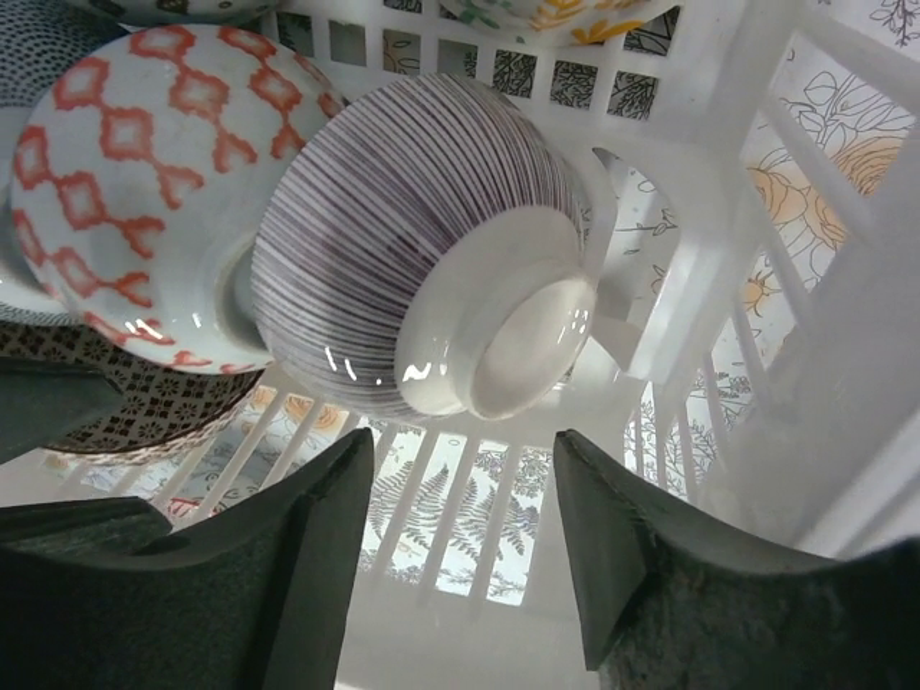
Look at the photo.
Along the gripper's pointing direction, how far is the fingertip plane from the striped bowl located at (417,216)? Approximately 0.032 meters.
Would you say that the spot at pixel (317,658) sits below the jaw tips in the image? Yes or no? Yes.
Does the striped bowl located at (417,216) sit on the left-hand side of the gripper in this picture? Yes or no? Yes.
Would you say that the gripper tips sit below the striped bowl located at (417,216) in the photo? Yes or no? Yes.
